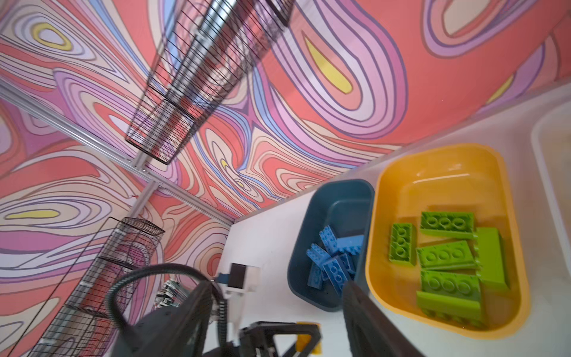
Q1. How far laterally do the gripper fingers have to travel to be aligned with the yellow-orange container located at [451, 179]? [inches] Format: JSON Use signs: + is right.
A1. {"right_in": 12.3}

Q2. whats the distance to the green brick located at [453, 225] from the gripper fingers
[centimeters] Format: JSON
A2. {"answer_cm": 34.5}

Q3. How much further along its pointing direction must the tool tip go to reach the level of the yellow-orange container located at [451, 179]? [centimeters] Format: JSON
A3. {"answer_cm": 24.4}

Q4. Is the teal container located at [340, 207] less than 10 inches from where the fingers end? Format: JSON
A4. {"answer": false}

